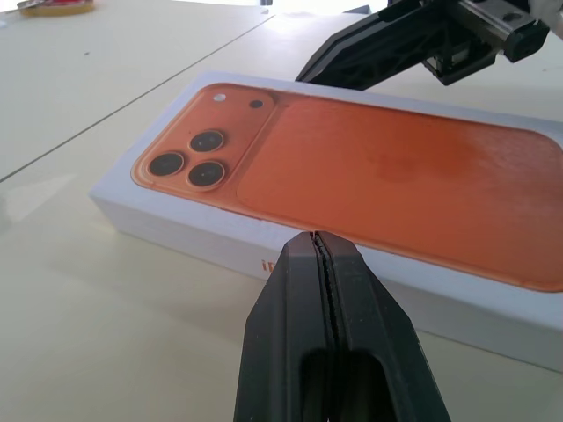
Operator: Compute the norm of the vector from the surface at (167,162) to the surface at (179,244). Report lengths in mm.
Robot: approx. 34 millimeters
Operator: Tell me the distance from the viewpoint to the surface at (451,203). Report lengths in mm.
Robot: approx. 116 millimeters
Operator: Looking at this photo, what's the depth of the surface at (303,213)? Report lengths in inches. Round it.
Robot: approx. 5 inches
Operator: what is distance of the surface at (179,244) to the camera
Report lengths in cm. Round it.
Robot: approx. 14 centimeters
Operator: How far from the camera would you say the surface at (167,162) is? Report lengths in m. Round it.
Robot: approx. 0.14 meters
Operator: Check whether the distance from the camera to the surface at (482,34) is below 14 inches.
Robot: yes
